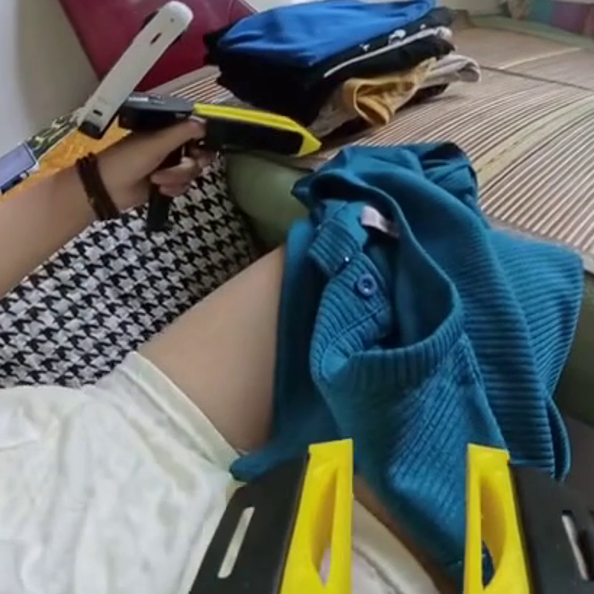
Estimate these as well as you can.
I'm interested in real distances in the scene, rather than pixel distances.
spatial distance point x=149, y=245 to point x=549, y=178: 54.2 centimetres
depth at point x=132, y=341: 63.0 centimetres
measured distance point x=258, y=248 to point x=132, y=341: 25.2 centimetres
